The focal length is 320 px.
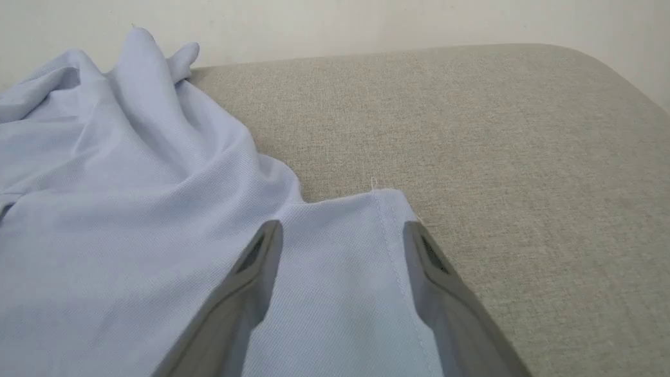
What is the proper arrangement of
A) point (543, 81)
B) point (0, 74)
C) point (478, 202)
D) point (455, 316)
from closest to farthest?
point (455, 316), point (478, 202), point (543, 81), point (0, 74)

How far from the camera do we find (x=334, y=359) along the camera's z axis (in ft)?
0.429

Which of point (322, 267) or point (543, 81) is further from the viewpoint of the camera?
point (543, 81)

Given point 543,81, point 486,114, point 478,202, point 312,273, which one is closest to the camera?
point 312,273

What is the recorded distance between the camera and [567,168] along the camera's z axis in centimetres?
20.2

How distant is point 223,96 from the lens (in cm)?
28.0

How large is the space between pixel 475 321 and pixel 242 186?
0.133 meters

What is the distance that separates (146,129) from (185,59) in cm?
11.9

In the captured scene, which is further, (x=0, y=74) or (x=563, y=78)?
(x=0, y=74)

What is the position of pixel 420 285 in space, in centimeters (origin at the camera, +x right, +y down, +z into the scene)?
(2.3, 2.6, 8.5)

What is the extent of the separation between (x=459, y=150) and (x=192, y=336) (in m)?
0.196

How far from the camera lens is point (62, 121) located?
0.874 ft

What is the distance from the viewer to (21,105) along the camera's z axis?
281 mm

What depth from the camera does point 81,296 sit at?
148mm

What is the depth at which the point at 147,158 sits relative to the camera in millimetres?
203

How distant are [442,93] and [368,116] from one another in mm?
73

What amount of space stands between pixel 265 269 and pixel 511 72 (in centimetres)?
30.8

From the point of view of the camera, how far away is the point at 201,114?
24.0cm

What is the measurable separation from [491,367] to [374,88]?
9.84 inches

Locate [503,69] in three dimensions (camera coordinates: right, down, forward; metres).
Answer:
(0.161, -0.114, 0.297)

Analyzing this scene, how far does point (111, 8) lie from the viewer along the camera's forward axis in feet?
1.360

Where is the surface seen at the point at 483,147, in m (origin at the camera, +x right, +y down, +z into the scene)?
(0.102, -0.028, 0.216)
